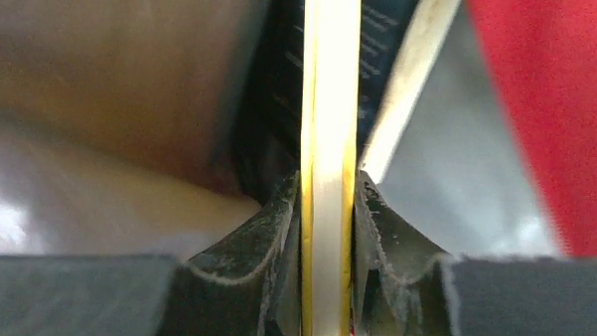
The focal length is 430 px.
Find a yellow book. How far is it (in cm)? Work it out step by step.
Location: (333, 64)
Endpoints: (301, 121), (357, 123)
Size in pixels = √((357 − 301)² + (123 − 121)²) = 56 px
True size ≈ 1.4 cm
Distance from the camera = focal length × true size / size in pixels = 430 × 1.4 / 56 = 10.8 cm
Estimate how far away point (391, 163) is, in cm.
32.8
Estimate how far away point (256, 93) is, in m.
0.344
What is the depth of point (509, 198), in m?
0.267
